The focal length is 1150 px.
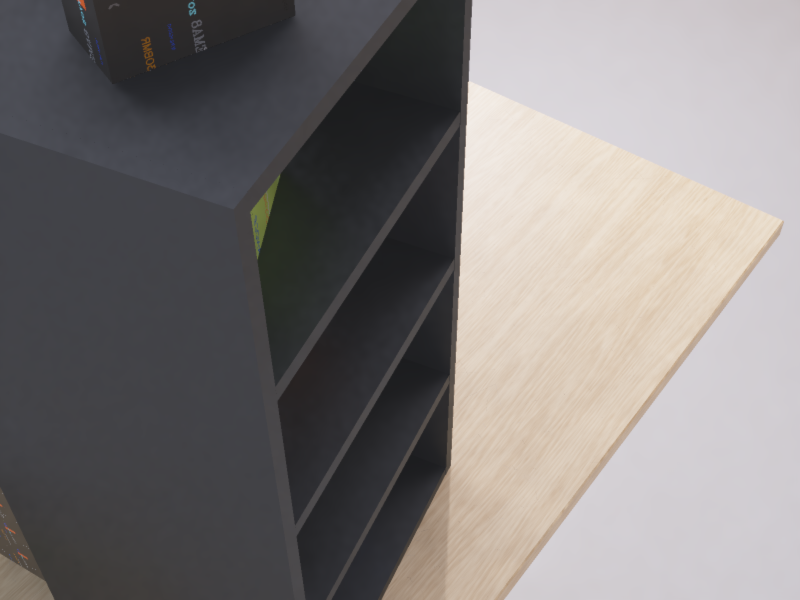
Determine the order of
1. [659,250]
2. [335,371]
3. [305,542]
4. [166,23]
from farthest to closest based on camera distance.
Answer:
1. [659,250]
2. [305,542]
3. [335,371]
4. [166,23]

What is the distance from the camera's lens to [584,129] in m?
2.809

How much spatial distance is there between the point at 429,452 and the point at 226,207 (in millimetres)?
745

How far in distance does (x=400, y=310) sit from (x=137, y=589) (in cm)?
36.1

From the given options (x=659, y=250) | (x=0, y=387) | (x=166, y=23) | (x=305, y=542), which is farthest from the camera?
(x=659, y=250)

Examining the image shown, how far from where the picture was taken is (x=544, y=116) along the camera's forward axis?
176.6 cm

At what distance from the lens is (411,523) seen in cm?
127.2

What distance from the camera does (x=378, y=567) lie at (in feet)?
4.054

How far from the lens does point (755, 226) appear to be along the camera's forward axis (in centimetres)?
160.2

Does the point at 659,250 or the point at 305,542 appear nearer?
the point at 305,542

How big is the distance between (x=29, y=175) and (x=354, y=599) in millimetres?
684

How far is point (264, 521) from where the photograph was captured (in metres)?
0.857

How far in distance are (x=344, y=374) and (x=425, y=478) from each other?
1.220 ft

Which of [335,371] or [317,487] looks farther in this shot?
[335,371]

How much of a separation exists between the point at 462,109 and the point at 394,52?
0.072 m

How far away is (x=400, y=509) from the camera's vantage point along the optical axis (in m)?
1.284

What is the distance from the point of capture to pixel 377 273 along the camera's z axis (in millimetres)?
1053

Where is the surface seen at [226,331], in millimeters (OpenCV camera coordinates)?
(-105, 19, 698)

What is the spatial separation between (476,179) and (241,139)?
1.044 metres

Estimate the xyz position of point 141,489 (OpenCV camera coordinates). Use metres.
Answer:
(-0.205, 0.150, 0.912)

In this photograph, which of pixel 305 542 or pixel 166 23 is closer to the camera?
pixel 166 23

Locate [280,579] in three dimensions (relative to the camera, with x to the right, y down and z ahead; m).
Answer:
(-0.095, 0.222, 0.917)

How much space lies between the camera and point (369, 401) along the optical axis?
0.956 m
